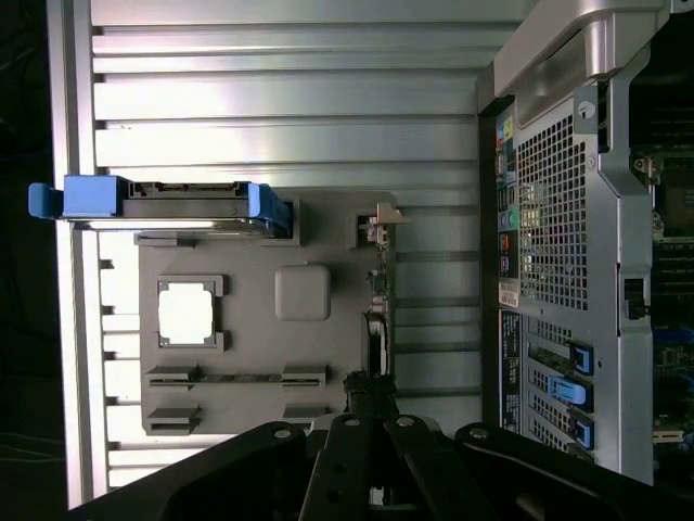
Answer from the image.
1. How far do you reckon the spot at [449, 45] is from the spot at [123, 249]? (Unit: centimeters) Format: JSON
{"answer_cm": 33.1}
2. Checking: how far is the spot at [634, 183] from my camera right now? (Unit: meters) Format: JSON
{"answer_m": 0.208}
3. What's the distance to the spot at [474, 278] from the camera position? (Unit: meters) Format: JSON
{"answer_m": 0.369}
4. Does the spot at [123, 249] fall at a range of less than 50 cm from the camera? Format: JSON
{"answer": true}
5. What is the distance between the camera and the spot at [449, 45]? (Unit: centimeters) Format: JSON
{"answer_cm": 36.2}
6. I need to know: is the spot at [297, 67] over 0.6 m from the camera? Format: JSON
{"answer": false}
